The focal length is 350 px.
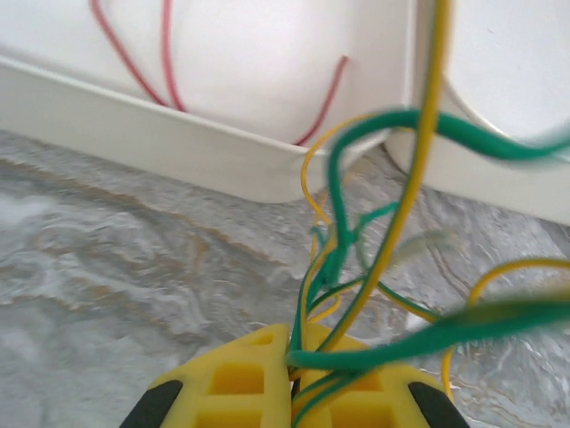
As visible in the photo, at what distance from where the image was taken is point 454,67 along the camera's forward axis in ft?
0.945

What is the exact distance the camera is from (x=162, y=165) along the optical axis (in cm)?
16.5

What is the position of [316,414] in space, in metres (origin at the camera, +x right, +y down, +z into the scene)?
(0.004, 0.031, 0.054)

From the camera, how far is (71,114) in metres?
0.134

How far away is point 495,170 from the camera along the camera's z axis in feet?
0.628

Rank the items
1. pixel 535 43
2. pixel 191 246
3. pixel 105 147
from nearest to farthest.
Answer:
1. pixel 105 147
2. pixel 191 246
3. pixel 535 43

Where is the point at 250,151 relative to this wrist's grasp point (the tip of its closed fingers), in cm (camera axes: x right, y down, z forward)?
(-1.6, -5.9, 4.0)

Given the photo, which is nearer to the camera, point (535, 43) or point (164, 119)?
point (164, 119)

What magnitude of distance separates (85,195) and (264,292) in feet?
0.341

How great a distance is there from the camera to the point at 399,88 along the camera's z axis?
0.519 feet

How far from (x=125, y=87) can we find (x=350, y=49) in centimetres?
15.3

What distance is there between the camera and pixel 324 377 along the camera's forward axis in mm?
68

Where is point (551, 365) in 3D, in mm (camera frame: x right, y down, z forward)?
(165, 95, 217)

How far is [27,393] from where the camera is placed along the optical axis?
143 mm

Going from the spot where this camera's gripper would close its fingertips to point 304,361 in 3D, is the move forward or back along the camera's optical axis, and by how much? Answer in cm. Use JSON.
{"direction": "back", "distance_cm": 2.3}

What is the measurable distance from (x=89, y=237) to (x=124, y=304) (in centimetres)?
3.8

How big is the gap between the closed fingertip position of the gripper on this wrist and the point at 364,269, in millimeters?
111

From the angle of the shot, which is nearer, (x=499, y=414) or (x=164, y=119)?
(x=164, y=119)

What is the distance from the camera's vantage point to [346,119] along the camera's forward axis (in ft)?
0.715

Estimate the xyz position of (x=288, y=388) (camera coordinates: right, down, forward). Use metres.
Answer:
(0.000, 0.031, 0.061)

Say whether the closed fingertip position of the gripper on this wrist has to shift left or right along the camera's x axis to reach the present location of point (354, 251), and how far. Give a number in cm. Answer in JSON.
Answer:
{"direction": "right", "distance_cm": 3.7}

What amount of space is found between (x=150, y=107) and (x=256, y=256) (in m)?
0.098

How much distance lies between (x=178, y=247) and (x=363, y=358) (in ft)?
0.432

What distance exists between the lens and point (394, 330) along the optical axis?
196 millimetres

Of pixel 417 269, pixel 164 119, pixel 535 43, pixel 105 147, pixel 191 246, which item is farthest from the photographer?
pixel 535 43

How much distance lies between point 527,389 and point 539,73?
0.899 ft
